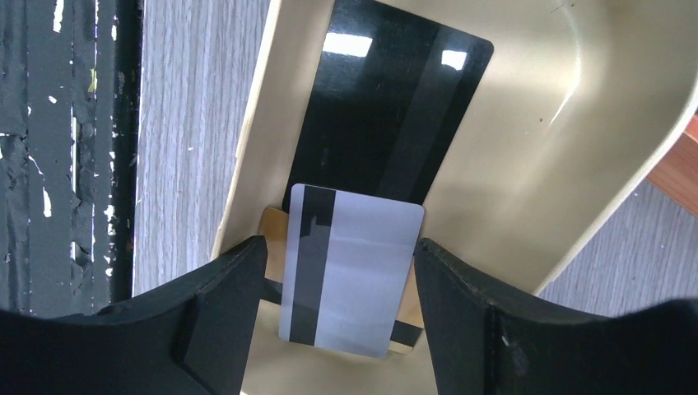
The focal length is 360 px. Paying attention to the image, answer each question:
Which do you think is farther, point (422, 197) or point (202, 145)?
point (202, 145)

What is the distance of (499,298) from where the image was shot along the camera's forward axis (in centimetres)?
8.1

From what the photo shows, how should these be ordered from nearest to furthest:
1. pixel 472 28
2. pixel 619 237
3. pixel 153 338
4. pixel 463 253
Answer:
pixel 153 338
pixel 472 28
pixel 463 253
pixel 619 237

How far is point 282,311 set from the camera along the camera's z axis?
16.7 cm

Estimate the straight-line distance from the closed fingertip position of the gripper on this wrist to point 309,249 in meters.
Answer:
0.014

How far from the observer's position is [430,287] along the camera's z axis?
123 mm

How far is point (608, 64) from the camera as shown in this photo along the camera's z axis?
0.116 meters

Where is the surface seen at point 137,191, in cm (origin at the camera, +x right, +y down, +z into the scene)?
(-10.0, -0.5, 17.0)

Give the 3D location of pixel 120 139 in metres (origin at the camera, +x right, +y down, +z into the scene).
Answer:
(-0.107, -0.030, 0.168)

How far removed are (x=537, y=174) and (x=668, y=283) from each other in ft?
0.419

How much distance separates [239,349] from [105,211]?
4.27 inches

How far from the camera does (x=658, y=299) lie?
0.627 feet

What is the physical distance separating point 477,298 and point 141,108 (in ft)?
0.540

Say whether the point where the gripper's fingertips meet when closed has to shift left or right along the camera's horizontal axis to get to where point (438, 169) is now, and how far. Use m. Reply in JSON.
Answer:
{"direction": "right", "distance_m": 0.041}

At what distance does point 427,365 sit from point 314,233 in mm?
87

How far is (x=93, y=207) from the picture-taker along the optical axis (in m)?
0.171

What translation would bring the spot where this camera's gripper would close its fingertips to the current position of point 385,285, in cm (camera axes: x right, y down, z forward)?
(2.1, 1.9, 1.0)

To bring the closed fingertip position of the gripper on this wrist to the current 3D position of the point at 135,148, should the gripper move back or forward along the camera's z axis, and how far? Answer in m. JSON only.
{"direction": "forward", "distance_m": 0.021}

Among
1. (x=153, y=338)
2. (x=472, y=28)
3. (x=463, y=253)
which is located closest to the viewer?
(x=153, y=338)

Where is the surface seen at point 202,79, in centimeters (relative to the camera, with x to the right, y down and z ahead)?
(-6.6, -5.7, 16.4)

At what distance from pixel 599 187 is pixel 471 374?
0.071m

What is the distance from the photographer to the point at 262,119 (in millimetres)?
120

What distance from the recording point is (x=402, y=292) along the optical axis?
16.1cm

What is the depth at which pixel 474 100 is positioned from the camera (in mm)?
135

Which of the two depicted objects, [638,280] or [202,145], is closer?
[202,145]

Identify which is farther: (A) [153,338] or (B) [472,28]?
(B) [472,28]
